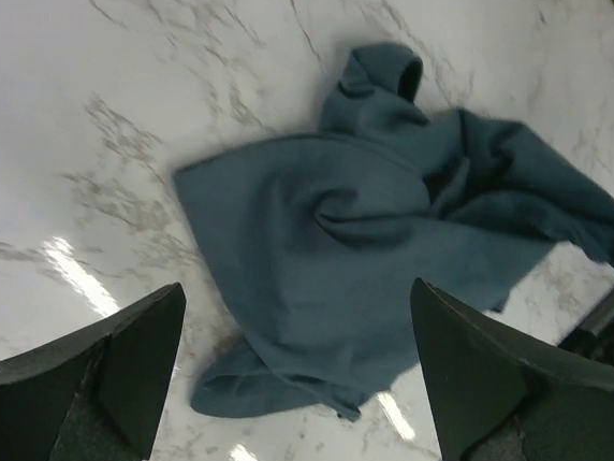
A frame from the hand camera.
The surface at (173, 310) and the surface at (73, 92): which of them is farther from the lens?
The surface at (73, 92)
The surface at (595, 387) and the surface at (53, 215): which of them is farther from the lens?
The surface at (53, 215)
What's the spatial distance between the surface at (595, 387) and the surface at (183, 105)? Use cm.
27.5 centimeters
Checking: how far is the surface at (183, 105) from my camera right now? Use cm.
28.2 centimeters
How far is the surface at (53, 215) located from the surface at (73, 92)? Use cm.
7.7 centimeters
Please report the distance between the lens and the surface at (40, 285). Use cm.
26.3 centimeters
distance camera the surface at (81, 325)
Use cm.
27.8 centimeters
